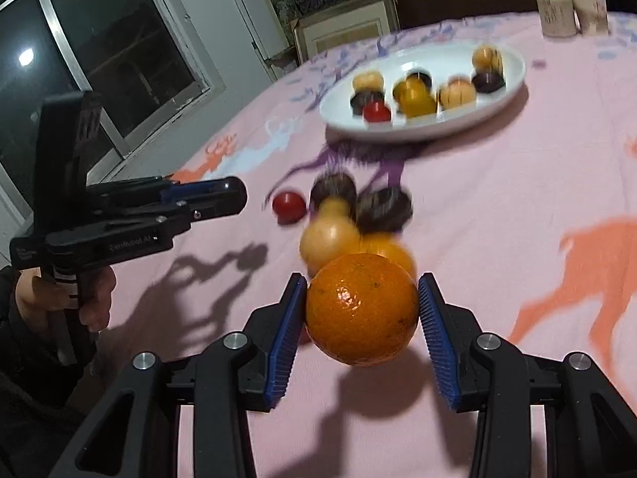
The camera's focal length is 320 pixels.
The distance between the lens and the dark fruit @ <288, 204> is 11.0 inches.
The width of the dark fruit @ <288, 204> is 1.2 inches.
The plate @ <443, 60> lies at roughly 16.9 inches from the camera.
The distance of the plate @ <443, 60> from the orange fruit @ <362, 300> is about 16.7 inches.
